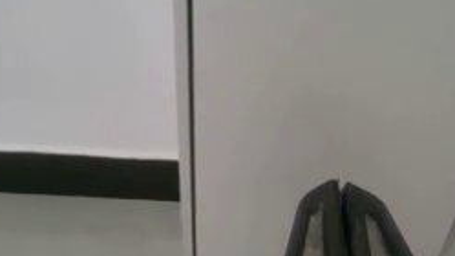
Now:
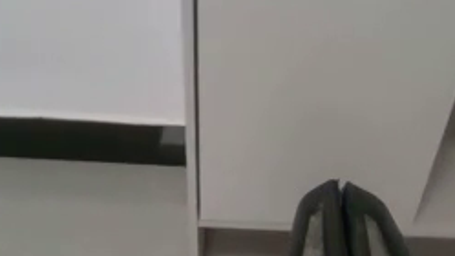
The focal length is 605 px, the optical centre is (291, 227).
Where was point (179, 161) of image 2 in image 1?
[174, 195]
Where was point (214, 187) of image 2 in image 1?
[211, 237]
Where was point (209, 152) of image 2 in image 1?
[205, 210]
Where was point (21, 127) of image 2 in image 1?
[6, 161]
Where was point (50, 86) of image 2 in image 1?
[37, 120]
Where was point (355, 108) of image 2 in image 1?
[369, 164]
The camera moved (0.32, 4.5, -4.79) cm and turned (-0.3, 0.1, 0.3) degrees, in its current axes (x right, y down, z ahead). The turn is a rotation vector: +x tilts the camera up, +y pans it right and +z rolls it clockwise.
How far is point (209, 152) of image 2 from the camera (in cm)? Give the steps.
Match in image 1: (205, 210)
Lens distortion: small
With the camera's turn undone = (205, 210) rotated by (0.3, -0.1, -0.3) degrees = (204, 207)
Parallax in y = 207 - 152 = 55 px
Pixels from centre = 207 - 227 = -20 px
Depth = (focal length * move down - pixels from centre * move ahead) / parallax = (605 * 4.5 - (-20) * (-4.79)) / 55 = (2722.5 - 95.8) / 55 = 2626.7 / 55 = 47.8 cm
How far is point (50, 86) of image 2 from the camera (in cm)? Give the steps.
Match in image 1: (37, 120)
Lens distortion: small
With the camera's turn undone = (37, 120) rotated by (0.3, -0.1, -0.3) degrees = (35, 118)
Parallax in y = 118 - 86 = 32 px
Pixels from centre = 118 - 227 = -109 px
Depth = (focal length * move down - pixels from centre * move ahead) / parallax = (605 * 4.5 - (-109) * (-4.79)) / 32 = (2722.5 - 522.11) / 32 = 2200.39 / 32 = 68.8 cm
